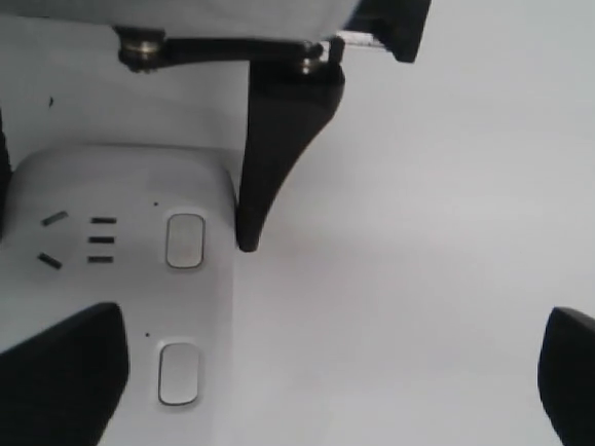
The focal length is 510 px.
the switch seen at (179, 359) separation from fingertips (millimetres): 61
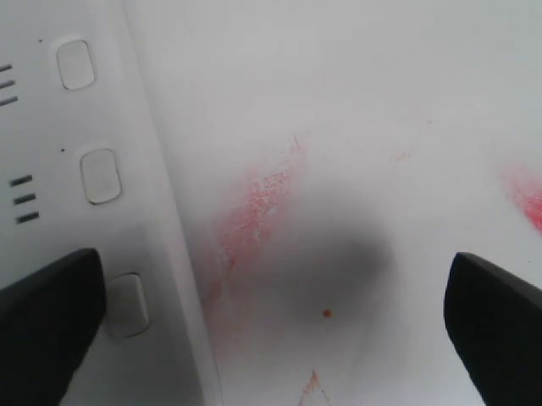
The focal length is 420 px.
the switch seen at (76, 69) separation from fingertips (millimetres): 100
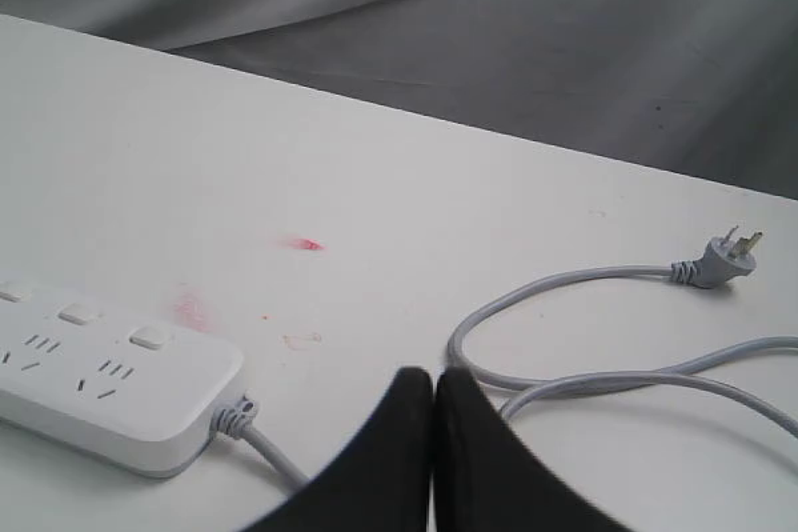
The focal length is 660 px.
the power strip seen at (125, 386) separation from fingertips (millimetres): 234
